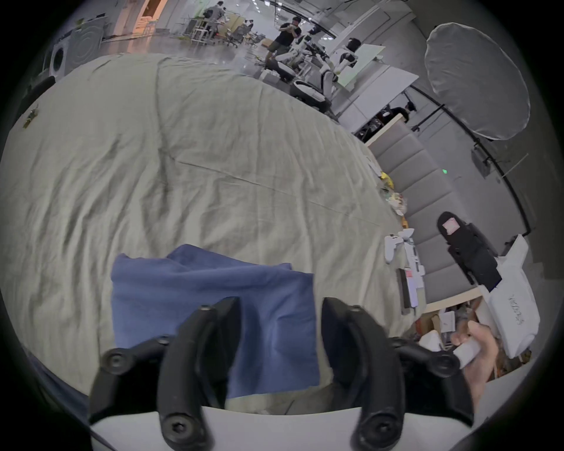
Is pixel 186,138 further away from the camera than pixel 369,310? No
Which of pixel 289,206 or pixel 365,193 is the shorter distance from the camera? pixel 289,206
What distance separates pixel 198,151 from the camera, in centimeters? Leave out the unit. 26.0
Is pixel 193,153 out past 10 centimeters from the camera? Yes
